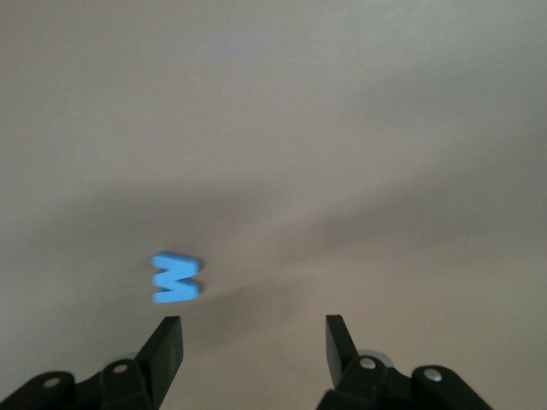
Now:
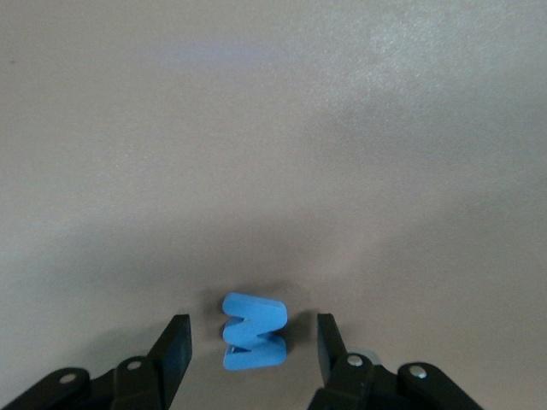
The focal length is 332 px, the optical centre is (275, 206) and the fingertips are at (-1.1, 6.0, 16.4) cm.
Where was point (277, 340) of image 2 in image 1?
[190, 283]
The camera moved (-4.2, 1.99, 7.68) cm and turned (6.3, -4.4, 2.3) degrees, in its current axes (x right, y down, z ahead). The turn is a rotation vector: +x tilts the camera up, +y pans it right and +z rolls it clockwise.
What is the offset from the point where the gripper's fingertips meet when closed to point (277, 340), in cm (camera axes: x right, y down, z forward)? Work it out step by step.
Match in image 1: (190, 283)
Lens distortion: small
Corrected for the turn = (190, 283) rotated by (-6.3, 4.4, -2.3) degrees = (218, 324)
Disparity in x = 218 - 277 = -59 px
Pixels from centre = 218 - 275 = -57 px
Depth = (focal length * move right - pixels from centre * move ahead) / disparity = (332 * (-4.2) - (-57) * 7.68) / (-59) = (-1394.4 - (-437.76)) / (-59) = -956.64 / (-59) = 16.2 cm
Right of the camera = (x - centre x) * depth / focal length = (277 - 275) * 16.2 / 332 = 0.1 cm
Down from the camera = (y - centre y) * depth / focal length = (340 - 206) * 16.2 / 332 = 6.5 cm
From the fingertips = (right, down, depth) - fingertips = (0.1, 6.5, 16.2) - (-1.1, 6.0, 16.4) = (1.2, 0.5, -0.2) cm
If I closed now, would that point be between the fingertips? yes
